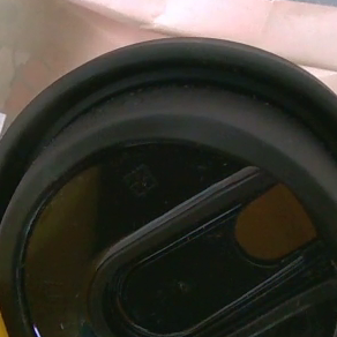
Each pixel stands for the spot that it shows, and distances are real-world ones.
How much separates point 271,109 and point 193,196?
0.070ft

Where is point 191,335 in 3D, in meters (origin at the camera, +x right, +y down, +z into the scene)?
(0.004, 0.031, 0.089)

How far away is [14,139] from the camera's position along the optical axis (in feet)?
0.288

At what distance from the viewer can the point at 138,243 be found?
0.082m

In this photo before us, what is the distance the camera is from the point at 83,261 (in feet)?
0.280

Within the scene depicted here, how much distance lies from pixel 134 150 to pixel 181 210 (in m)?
0.013

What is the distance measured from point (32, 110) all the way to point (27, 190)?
1.6 centimetres

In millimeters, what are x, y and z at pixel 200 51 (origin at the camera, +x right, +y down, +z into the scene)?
(6, -21, 80)

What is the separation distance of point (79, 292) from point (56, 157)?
2.7cm

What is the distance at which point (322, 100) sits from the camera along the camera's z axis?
83mm

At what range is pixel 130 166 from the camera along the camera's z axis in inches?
3.10

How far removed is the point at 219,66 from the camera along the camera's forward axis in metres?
0.081

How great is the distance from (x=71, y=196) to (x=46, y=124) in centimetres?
1.6

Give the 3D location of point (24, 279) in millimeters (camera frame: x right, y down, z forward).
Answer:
(-26, 20, 86)

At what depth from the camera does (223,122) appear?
72 mm

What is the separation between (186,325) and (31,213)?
0.036 meters

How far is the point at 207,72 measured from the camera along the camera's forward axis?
3.23 inches

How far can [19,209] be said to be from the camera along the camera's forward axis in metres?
0.080
